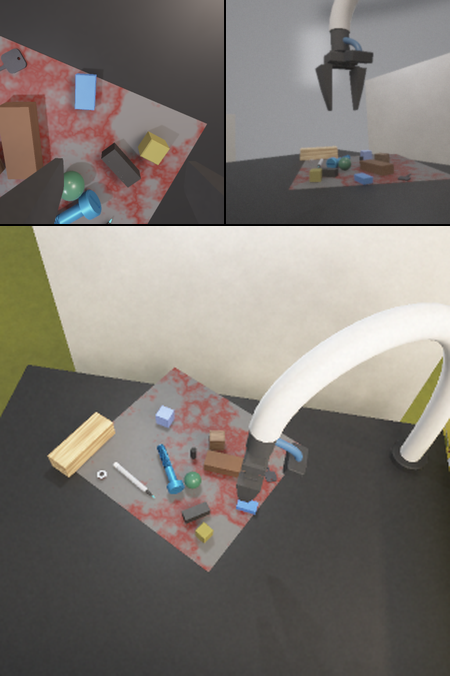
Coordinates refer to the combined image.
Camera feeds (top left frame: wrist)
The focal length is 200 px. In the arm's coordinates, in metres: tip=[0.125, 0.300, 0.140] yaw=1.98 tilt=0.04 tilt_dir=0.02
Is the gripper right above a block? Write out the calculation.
Block: pixel (85, 91)
Where the gripper would land: (116, 96)
Error right in the picture ≈ -0.041 m
Error up in the picture ≈ 0.010 m
Picture right, in the arm's axes = (cos(yaw), sin(yaw)) = (cos(1.98), sin(1.98)) = (-0.398, 0.917)
Picture up, in the arm's axes = (-sin(yaw), cos(yaw)) = (-0.917, -0.398)
Move = error right × picture right + error up × picture up = -0.041 × (-0.398, 0.917) + 0.010 × (-0.917, -0.398) = (0.007, -0.042) m
Target = tip + move = (0.125, 0.300) + (0.007, -0.042) = (0.132, 0.258) m
Distance to move = √(0.007² + (-0.042)²) = 0.043 m
Lined up (within 0.02 m)? 0.043 ≥ 0.02, so no
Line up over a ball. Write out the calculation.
Ball: pixel (72, 185)
Where the gripper would land: (116, 96)
Error right in the picture ≈ -0.056 m
Error up in the picture ≈ -0.115 m
Picture right, in the arm's axes = (cos(yaw), sin(yaw)) = (cos(1.98), sin(1.98)) = (-0.398, 0.917)
Picture up, in the arm's axes = (-sin(yaw), cos(yaw)) = (-0.917, -0.398)
Move = error right × picture right + error up × picture up = -0.056 × (-0.398, 0.917) + (-0.115) × (-0.917, -0.398) = (0.128, -0.006) m
Target = tip + move = (0.125, 0.300) + (0.128, -0.006) = (0.253, 0.294) m
Distance to move = √(0.128² + (-0.006)²) = 0.128 m
Lined up before moving (within 0.02 m)? 0.128 ≥ 0.02, so no
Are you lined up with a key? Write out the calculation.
Key: pixel (10, 63)
Where the gripper would land: (116, 96)
Error right in the picture ≈ -0.140 m
Error up in the picture ≈ 0.042 m
Picture right, in the arm's axes = (cos(yaw), sin(yaw)) = (cos(1.98), sin(1.98)) = (-0.398, 0.917)
Picture up, in the arm's axes = (-sin(yaw), cos(yaw)) = (-0.917, -0.398)
Move = error right × picture right + error up × picture up = -0.140 × (-0.398, 0.917) + 0.042 × (-0.917, -0.398) = (0.017, -0.145) m
Target = tip + move = (0.125, 0.300) + (0.017, -0.145) = (0.142, 0.155) m
Distance to move = √(0.017² + (-0.145)²) = 0.146 m
Lined up (within 0.02 m)? 0.146 ≥ 0.02, so no
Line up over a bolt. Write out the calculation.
Bolt: pixel (84, 207)
Where the gripper would land: (116, 96)
Error right in the picture ≈ -0.041 m
Error up in the picture ≈ -0.151 m
Picture right, in the arm's axes = (cos(yaw), sin(yaw)) = (cos(1.98), sin(1.98)) = (-0.398, 0.917)
Picture up, in the arm's axes = (-sin(yaw), cos(yaw)) = (-0.917, -0.398)
Move = error right × picture right + error up × picture up = -0.041 × (-0.398, 0.917) + (-0.151) × (-0.917, -0.398) = (0.155, 0.023) m
Target = tip + move = (0.125, 0.300) + (0.155, 0.023) = (0.280, 0.323) m
Distance to move = √(0.155² + 0.023²) = 0.157 m
Lined up before moving (within 0.02 m)? 0.157 ≥ 0.02, so no
